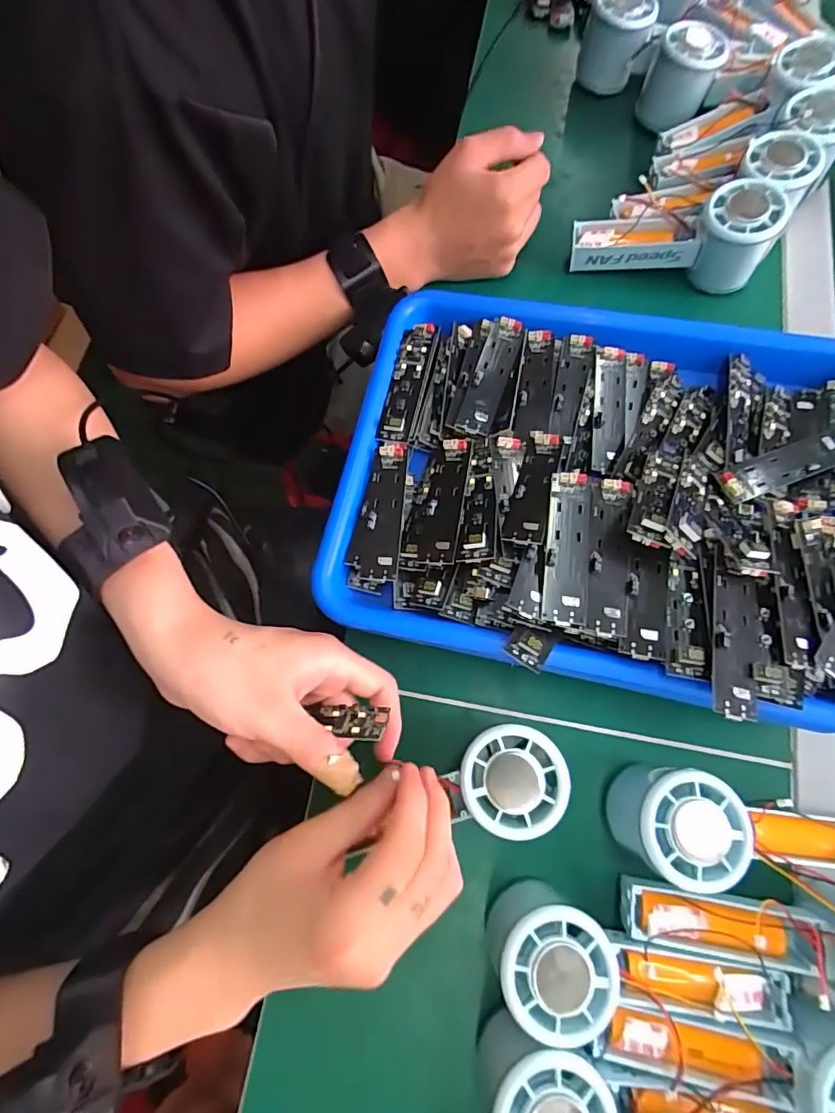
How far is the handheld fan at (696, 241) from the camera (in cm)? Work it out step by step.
Opposite edges: (568, 271), (787, 225)
Actual size ≈ 17.9 cm
Size in the image = √((787 − 568)² + (271 − 225)²) = 224 px
Focal length ≈ 520 px
Depth = focal length × actual size ÷ size in the image = 520 × 17.9 ÷ 224 = 41.6 cm
